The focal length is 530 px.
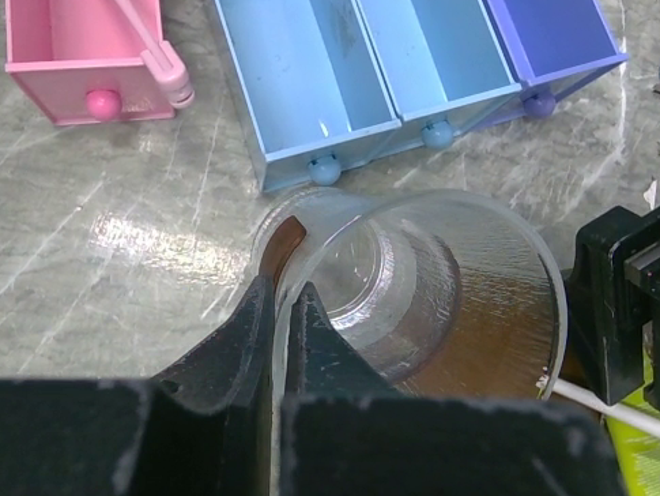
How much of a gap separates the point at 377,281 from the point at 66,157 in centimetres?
22.2

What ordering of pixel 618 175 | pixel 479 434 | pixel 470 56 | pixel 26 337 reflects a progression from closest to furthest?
pixel 479 434 → pixel 26 337 → pixel 470 56 → pixel 618 175

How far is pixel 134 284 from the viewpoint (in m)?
0.314

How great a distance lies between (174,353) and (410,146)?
19.8 cm

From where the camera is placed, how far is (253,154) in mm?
313

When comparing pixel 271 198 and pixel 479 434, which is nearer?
pixel 479 434

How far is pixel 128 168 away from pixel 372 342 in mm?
207

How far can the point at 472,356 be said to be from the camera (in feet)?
0.571

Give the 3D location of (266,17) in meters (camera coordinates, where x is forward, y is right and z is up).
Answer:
(0.348, -0.043, 0.154)

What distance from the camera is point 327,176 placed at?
30.4 centimetres

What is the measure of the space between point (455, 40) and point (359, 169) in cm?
10.2

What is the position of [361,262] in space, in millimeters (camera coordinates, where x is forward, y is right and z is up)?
(201, 12, -5)

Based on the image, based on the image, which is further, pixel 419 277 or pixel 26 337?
pixel 26 337

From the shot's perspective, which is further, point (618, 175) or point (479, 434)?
point (618, 175)

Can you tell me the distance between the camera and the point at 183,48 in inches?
13.35

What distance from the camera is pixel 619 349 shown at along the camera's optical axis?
0.230 meters

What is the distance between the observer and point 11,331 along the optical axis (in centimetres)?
29.7

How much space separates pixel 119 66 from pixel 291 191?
13.0 cm

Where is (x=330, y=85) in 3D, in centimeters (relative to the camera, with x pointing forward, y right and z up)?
(34.9, 0.0, 10.8)

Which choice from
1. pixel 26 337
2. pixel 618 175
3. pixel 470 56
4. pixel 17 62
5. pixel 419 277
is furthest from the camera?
pixel 618 175

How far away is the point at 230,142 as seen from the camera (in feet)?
1.106

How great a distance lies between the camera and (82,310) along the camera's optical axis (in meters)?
0.306
